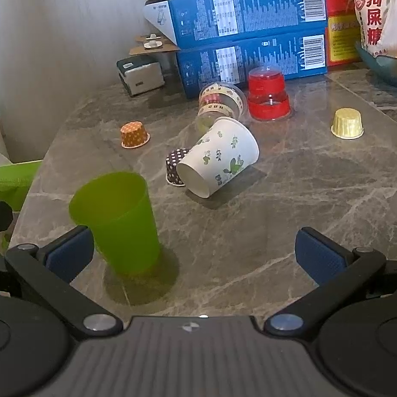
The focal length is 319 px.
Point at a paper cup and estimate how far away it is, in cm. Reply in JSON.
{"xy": [219, 156], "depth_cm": 36.0}
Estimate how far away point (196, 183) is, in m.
0.369
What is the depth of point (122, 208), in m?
0.308
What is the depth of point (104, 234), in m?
0.258
